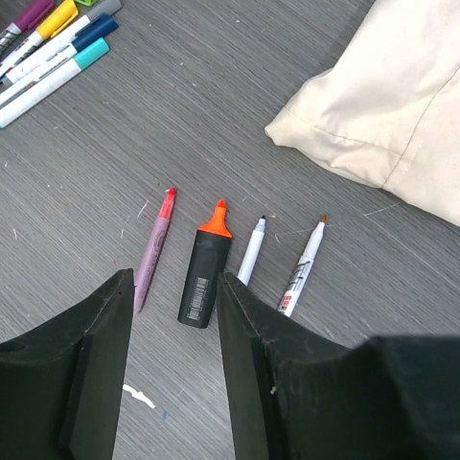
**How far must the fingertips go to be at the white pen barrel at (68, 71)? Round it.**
Approximately 25 cm

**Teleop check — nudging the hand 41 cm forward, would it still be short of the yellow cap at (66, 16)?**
Nope

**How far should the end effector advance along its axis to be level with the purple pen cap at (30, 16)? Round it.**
Approximately 27 cm

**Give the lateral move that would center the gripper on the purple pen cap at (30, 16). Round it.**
13 cm left

